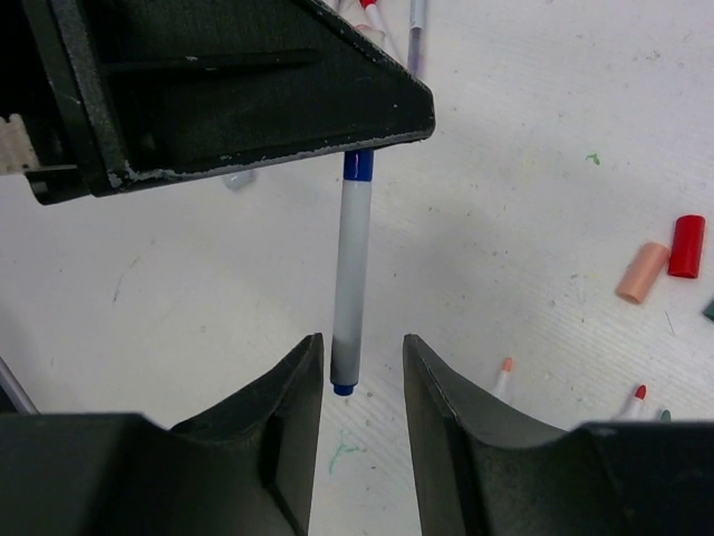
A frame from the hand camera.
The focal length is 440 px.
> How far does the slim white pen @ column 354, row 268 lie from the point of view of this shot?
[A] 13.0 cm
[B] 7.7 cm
[A]
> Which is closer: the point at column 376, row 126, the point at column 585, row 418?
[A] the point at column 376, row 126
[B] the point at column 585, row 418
[A]
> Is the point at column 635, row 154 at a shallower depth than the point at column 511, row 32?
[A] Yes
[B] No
[A]
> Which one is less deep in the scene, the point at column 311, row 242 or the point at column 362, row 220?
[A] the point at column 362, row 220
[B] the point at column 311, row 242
[A]
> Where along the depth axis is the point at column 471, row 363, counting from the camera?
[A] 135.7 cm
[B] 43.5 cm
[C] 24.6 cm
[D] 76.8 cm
[C]
